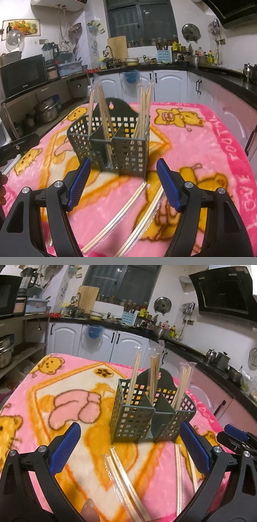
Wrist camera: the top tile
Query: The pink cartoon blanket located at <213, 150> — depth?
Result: Approx. 28.9 centimeters
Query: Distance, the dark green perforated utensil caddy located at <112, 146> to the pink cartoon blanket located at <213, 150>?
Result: Approx. 28.9 centimeters
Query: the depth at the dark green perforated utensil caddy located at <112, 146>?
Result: Approx. 23.0 centimeters
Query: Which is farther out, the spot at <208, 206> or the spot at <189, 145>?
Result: The spot at <189, 145>
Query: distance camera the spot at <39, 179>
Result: Approx. 26.3 centimeters
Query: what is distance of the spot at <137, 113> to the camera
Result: Approx. 26.4 centimeters
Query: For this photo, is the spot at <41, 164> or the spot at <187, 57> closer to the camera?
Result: The spot at <41, 164>
